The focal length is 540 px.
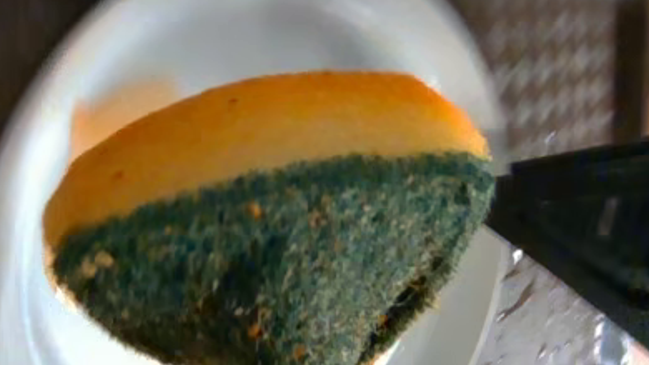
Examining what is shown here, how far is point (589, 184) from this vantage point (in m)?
0.172

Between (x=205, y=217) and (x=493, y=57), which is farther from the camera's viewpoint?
(x=493, y=57)

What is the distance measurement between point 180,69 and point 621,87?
0.260 meters

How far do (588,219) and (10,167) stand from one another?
0.545 feet

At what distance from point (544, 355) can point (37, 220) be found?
10.76 inches

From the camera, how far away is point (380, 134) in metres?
0.074

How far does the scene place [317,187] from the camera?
6.7 centimetres

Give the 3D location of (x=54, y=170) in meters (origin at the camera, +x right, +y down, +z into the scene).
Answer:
(-0.067, -0.003, 0.133)

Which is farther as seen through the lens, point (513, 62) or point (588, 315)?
point (588, 315)

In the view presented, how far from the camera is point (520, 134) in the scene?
258 mm

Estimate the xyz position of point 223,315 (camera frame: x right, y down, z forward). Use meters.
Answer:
(-0.013, 0.017, 0.069)

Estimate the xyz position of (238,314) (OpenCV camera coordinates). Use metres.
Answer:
(-0.011, 0.017, 0.069)

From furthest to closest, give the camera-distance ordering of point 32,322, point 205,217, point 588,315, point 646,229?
1. point 588,315
2. point 646,229
3. point 32,322
4. point 205,217

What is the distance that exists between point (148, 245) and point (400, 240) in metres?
0.033

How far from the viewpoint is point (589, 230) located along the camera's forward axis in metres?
0.174

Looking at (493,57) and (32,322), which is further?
(493,57)

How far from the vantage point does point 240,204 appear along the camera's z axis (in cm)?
6.6

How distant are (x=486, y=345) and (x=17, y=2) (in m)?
0.238

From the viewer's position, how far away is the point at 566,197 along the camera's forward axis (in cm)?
17.6

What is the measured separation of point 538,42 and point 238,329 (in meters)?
0.234

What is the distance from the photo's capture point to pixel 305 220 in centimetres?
6.7

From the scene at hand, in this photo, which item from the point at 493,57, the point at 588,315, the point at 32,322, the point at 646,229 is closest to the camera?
the point at 32,322

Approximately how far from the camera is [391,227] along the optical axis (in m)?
0.072
